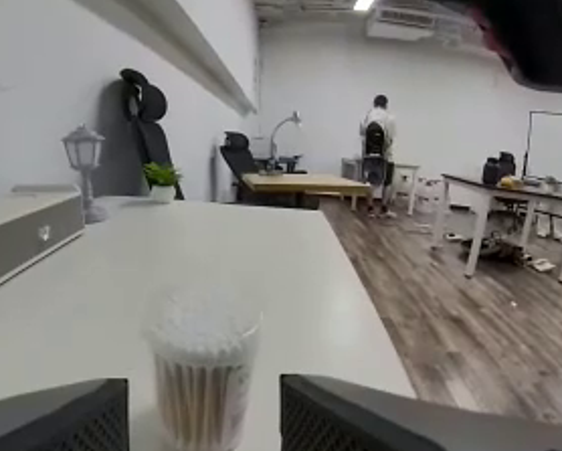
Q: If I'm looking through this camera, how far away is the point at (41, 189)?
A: 40.5 centimeters
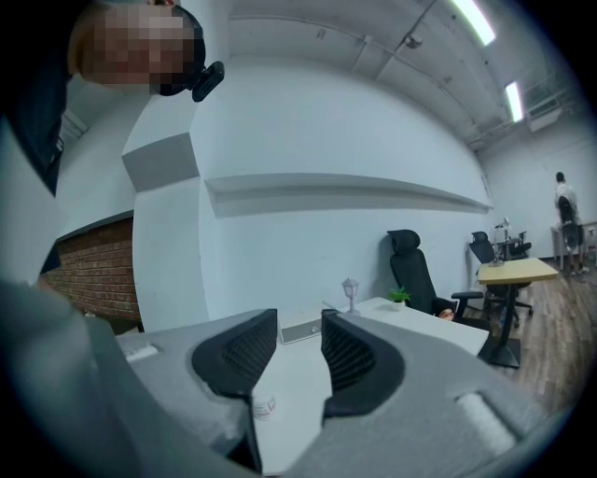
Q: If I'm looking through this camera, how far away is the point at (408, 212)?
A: 101.0 centimeters
